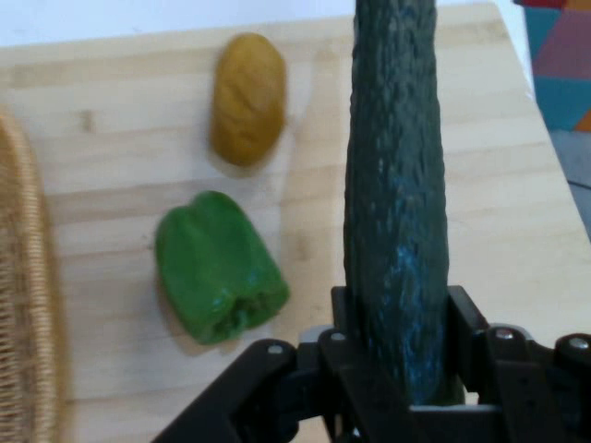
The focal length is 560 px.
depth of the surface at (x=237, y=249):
31.5 cm.
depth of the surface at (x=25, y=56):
44.8 cm.
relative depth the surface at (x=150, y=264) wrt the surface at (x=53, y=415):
10.7 cm.
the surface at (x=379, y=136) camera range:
16.9 cm.
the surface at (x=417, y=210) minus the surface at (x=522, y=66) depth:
-29.2 cm.
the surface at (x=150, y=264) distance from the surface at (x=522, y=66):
32.8 cm.
